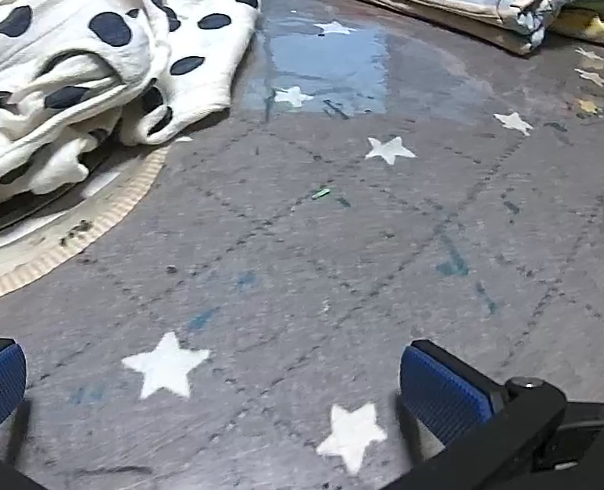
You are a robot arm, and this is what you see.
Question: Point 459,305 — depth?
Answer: Approximately 202 millimetres.

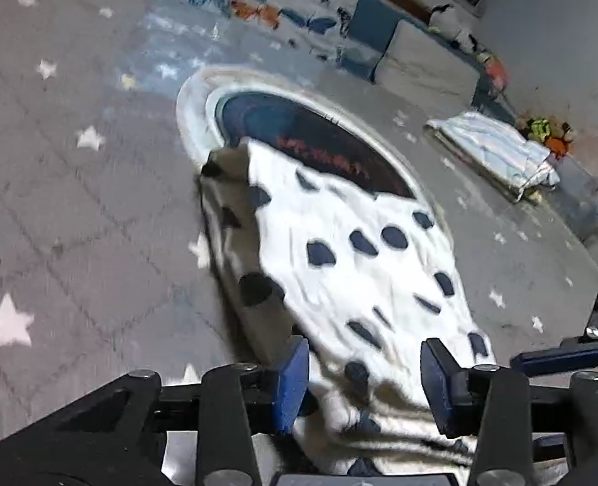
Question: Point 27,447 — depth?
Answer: Approximately 65 millimetres.

